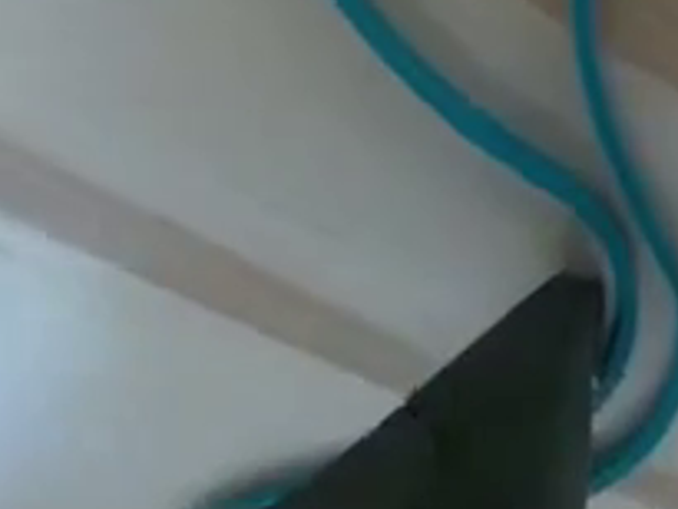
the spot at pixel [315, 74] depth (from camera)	97 mm
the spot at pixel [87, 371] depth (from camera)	119 mm
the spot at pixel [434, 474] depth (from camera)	67 mm
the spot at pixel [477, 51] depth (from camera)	94 mm
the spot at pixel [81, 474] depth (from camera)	127 mm
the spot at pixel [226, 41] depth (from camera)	97 mm
